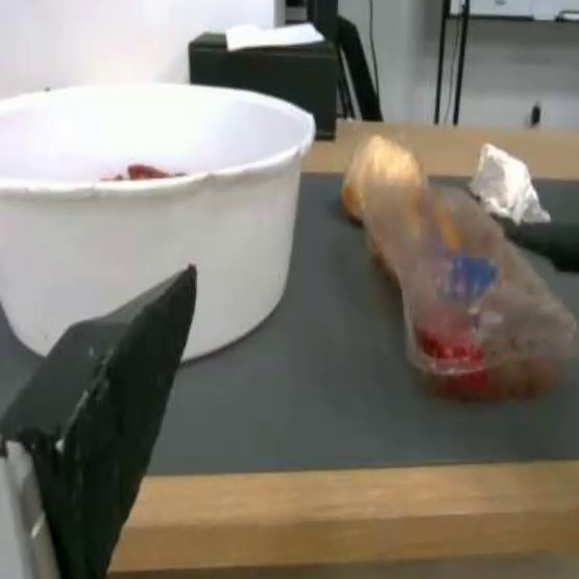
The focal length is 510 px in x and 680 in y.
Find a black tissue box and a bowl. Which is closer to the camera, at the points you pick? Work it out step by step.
Black tissue box: pixel (296, 74), depth ≈ 68.5 cm
Bowl: pixel (74, 241), depth ≈ 24.5 cm
Comparison: 24.5 < 68.5
Closer: bowl
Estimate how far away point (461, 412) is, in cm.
28.2
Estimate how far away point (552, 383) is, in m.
0.300
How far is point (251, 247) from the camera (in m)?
0.293
